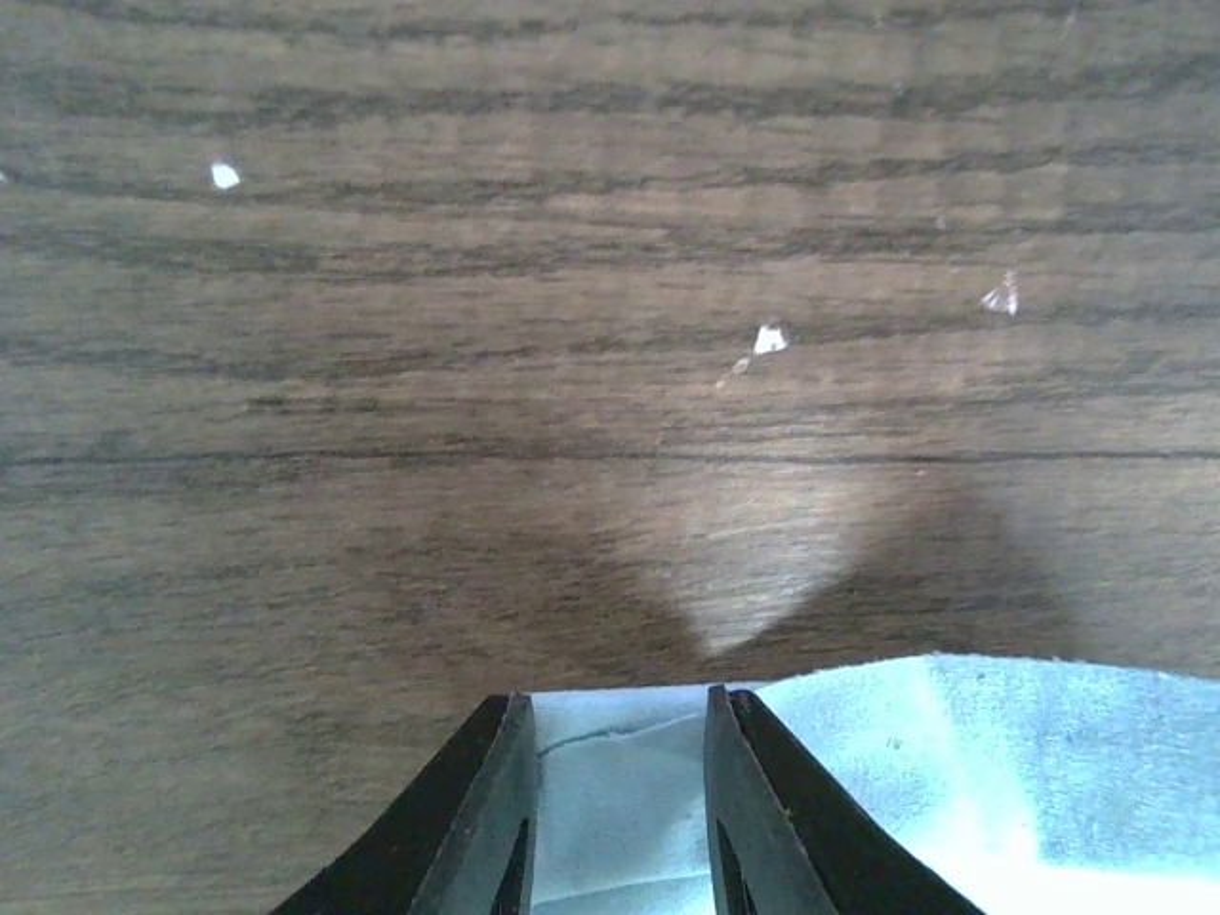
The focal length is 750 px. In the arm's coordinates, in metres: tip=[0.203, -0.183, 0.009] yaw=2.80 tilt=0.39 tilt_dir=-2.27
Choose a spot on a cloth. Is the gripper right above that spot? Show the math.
Cloth: at (1053, 786)
Going straight down, the gripper lands at: (619, 726)
Error right in the image ≈ 0.063 m
Error up in the image ≈ -0.013 m
Image right, in the arm's axes = (cos(yaw), sin(yaw)) = (cos(2.80), sin(2.80)) = (-0.942, 0.335)
Image up, in the arm's axes = (-sin(yaw), cos(yaw)) = (-0.335, -0.942)
Move = error right × image right + error up × image up = 0.063 × (-0.942, 0.335) + (-0.013) × (-0.335, -0.942) = (-0.055, 0.033) m
Target = tip + move = (0.203, -0.183) + (-0.055, 0.033) = (0.148, -0.150) m
Distance to move = √((-0.055)² + 0.033²) = 0.064 m
Lined up (within 0.02 m)? 0.064 ≥ 0.02, so no
